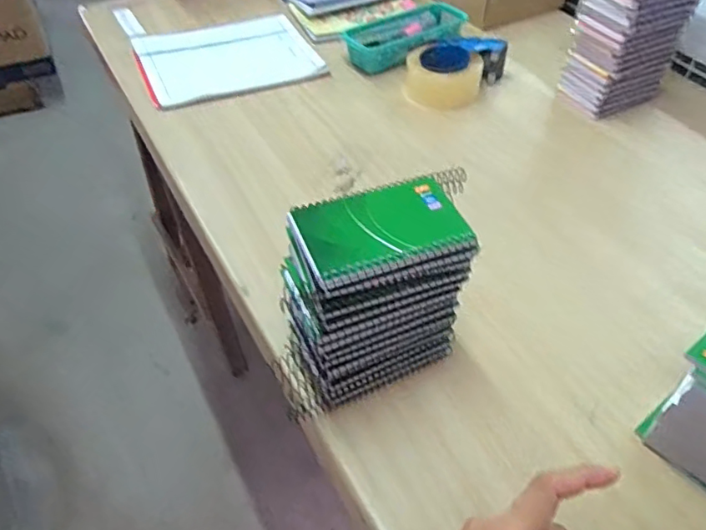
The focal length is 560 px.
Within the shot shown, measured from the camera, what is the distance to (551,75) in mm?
1029

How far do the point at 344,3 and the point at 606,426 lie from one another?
3.159 ft

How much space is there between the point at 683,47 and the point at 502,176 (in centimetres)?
44.2

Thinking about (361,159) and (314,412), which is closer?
(314,412)

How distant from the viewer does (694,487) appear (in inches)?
19.33

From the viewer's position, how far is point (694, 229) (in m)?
0.708

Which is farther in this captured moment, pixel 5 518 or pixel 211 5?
pixel 5 518

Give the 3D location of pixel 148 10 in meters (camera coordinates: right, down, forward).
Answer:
(-0.447, -0.558, 1.248)

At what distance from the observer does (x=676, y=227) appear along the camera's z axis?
2.351 feet

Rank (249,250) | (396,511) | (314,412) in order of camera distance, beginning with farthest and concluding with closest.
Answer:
(249,250) > (314,412) > (396,511)

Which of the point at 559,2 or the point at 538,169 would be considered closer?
the point at 538,169

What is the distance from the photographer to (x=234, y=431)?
1547 millimetres

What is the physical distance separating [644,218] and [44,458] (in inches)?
61.88

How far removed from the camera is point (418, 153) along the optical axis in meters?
0.832

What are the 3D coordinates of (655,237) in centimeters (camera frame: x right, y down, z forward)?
(38.2, -3.5, 70.7)

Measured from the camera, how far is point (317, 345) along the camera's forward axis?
45.5cm

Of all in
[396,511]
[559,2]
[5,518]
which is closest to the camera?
[396,511]

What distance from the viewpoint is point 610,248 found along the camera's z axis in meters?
0.698

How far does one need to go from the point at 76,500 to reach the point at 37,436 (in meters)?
0.241

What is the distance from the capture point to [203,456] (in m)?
1.509

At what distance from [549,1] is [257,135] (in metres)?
0.734

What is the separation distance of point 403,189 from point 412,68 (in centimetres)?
51.2

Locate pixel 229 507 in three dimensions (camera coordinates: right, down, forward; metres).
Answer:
(-0.313, 0.618, 1.438)
